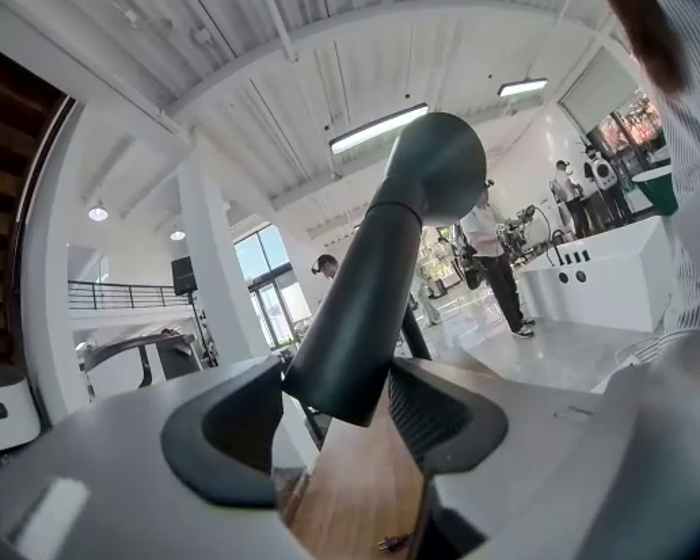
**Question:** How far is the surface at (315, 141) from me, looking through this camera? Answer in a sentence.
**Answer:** The distance between the lens and the surface at (315, 141) is 2.0 m.

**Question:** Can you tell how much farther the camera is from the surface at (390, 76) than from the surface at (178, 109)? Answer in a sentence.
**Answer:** Seen from the camera, the surface at (390, 76) lies further off than the surface at (178, 109) by about 0.6 m.

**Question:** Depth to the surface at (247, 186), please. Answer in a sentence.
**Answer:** The surface at (247, 186) sits 2.1 m from the camera.

